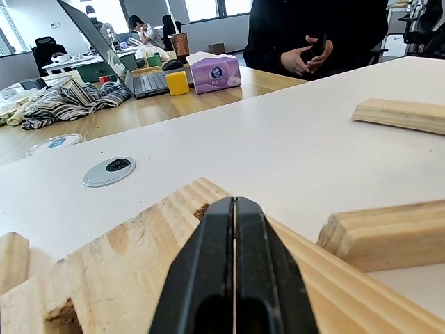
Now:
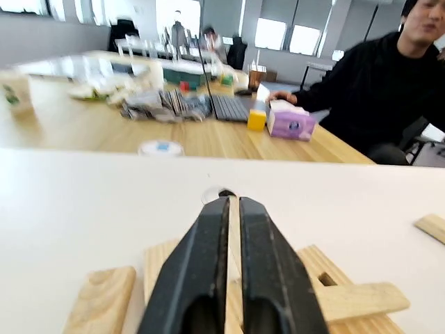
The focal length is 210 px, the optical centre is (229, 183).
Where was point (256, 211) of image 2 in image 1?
on the gripper
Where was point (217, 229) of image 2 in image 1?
on the gripper
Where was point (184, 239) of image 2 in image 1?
on the gripper
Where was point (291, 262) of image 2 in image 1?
on the gripper
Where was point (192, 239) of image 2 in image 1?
on the gripper
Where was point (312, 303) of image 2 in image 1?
on the gripper
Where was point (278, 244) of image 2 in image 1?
on the gripper
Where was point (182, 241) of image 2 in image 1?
on the gripper
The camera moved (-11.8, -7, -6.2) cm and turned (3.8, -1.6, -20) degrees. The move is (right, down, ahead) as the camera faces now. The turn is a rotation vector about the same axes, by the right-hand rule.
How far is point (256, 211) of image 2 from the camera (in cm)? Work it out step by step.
Same point in image 1: it moves with the camera, so can't triangulate
Estimated depth ≈ 7.9 cm
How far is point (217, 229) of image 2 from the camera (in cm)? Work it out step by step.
Same point in image 1: it moves with the camera, so can't triangulate
Estimated depth ≈ 6.9 cm
